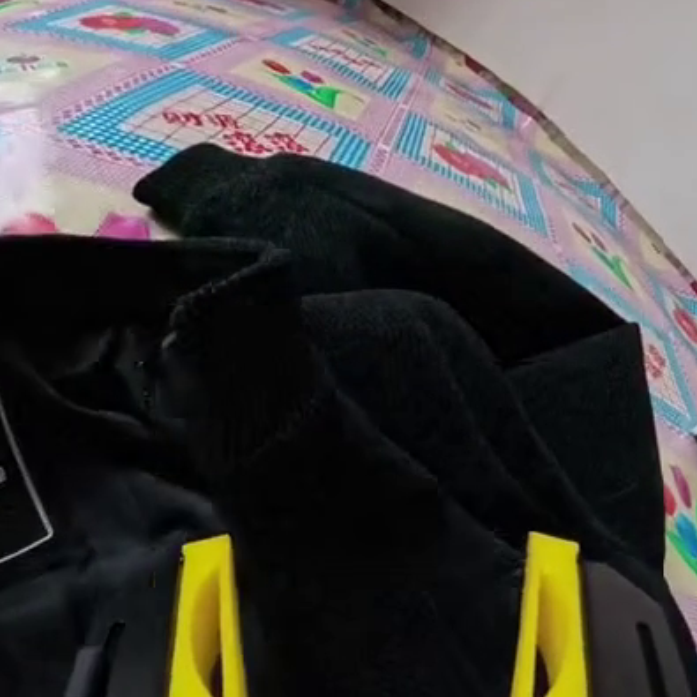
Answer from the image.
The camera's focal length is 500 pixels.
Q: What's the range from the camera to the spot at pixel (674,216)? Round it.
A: About 95 centimetres.
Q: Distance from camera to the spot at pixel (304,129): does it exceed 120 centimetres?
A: No.
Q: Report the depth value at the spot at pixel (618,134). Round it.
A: About 100 centimetres.
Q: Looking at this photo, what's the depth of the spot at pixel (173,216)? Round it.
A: About 30 centimetres.
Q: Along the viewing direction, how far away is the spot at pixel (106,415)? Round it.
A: About 18 centimetres.
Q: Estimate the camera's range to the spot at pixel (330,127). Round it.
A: About 55 centimetres.
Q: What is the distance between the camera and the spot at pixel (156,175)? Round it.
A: About 31 centimetres.
